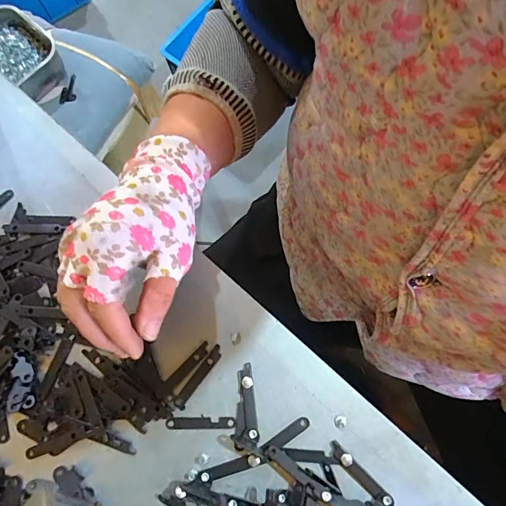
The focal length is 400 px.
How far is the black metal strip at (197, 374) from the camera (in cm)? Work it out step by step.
Edges: (219, 347), (176, 407)
Actual span ≈ 5.8 cm
Span in pixels = √((219 − 176)² + (407 − 347)²) = 74 px
Distance from the camera = focal length × actual span / span in pixels = 400 × 5.8 / 74 = 31.4 cm
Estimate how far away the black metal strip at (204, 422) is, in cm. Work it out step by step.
Edges: (165, 423), (235, 422)
Actual span ≈ 5.2 cm
Span in pixels = √((235 − 165)² + (423 − 422)²) = 70 px
Distance from the camera = focal length × actual span / span in pixels = 400 × 5.2 / 70 = 29.7 cm
